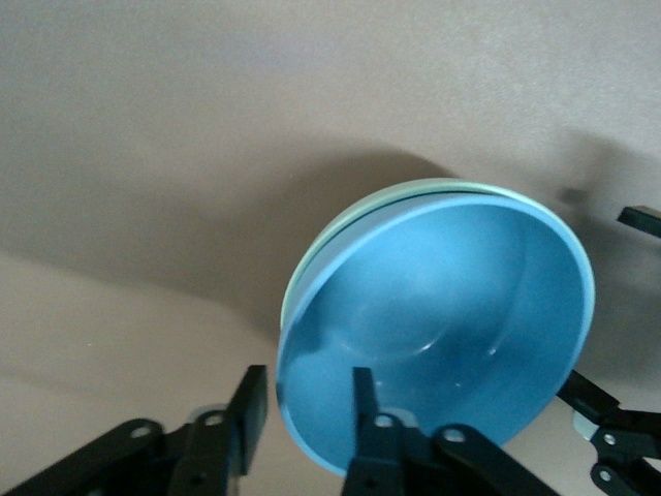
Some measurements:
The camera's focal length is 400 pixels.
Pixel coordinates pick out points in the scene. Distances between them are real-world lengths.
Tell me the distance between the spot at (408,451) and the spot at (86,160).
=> Roughly 192 mm.
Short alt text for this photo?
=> Nested bowls near black gripper fingers
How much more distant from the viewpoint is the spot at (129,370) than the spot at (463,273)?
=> Roughly 62 mm.
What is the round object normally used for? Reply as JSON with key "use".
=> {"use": "holding food"}
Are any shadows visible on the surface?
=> Yes, there are shadows.
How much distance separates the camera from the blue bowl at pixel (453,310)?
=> Roughly 201 mm.
